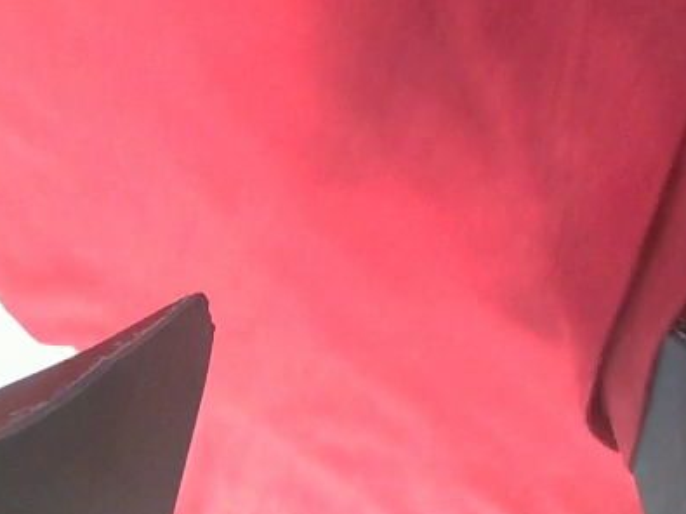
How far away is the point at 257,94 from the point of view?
0.516ft

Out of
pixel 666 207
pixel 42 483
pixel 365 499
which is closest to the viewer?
pixel 42 483

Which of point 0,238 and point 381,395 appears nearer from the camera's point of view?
point 381,395

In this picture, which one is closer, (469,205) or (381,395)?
(469,205)

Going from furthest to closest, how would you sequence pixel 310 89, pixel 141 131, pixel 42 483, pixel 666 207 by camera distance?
pixel 141 131
pixel 310 89
pixel 666 207
pixel 42 483

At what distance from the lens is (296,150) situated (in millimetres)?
162

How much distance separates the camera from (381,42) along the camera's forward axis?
13.3 centimetres

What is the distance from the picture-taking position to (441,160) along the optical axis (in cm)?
14.2

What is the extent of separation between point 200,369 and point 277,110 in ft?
0.197

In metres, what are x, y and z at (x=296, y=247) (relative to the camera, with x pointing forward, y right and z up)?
(0.182, -0.012, 0.003)

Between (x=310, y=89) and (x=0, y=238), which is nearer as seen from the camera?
(x=310, y=89)

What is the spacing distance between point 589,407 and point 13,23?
0.181 m

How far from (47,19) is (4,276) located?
143mm

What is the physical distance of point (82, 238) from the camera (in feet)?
0.790

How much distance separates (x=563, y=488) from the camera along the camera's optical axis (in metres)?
0.181

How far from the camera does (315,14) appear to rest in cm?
13.7

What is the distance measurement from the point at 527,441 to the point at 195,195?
0.113m

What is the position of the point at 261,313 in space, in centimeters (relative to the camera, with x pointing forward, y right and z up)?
(20.9, -2.4, -1.7)

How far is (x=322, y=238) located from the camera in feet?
0.574

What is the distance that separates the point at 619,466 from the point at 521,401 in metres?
0.028

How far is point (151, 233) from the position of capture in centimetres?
21.6

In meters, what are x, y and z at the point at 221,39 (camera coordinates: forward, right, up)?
(0.154, -0.027, 0.049)

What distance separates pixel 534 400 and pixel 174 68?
12.0 centimetres
